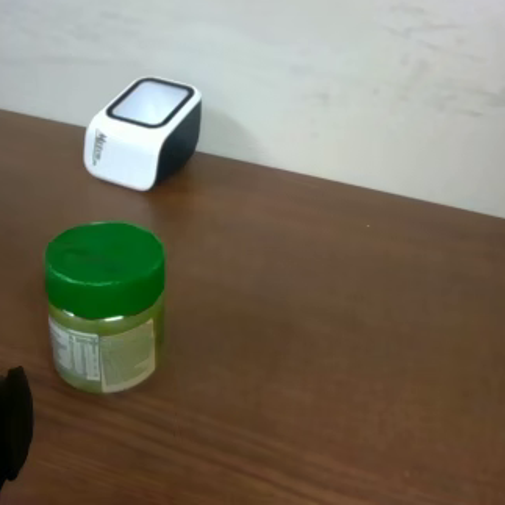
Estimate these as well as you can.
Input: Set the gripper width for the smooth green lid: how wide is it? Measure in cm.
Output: Roughly 6.1 cm
